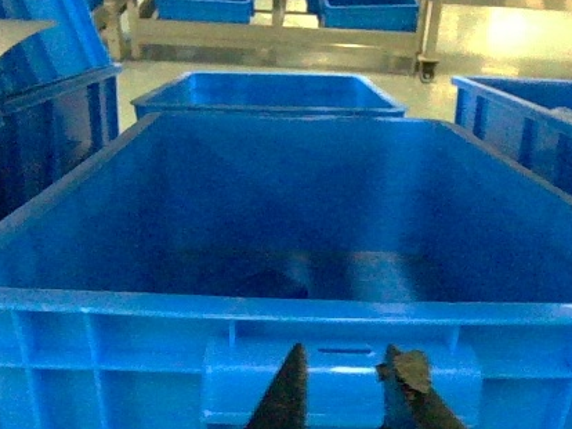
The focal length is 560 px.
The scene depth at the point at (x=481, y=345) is 208 millimeters.
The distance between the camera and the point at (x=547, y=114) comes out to 657 millimeters.
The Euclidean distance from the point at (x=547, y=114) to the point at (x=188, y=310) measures 596 millimeters.
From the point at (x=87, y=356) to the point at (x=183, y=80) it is 768 millimeters.
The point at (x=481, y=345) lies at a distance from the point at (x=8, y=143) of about 557 millimeters.
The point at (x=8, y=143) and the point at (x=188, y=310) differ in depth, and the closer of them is the point at (x=188, y=310).
